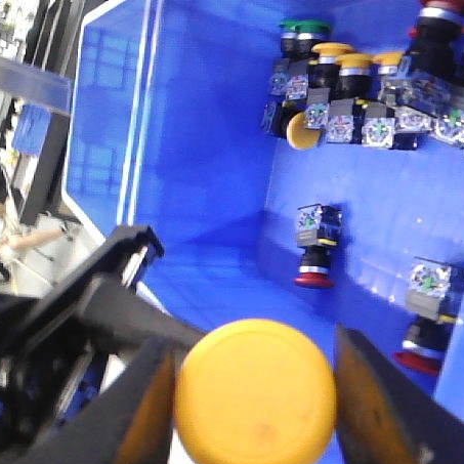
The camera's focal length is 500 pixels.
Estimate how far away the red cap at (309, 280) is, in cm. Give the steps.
Real size ≈ 3.4 cm
Endpoints: (294, 280), (331, 280)
Size in pixels = 331 - 294 = 37 px
Distance = focal length * real size / size in pixels = 500 * 3.4 / 37 = 45.9 cm
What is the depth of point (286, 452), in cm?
9.9
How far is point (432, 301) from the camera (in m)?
0.33
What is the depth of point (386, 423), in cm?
7.9
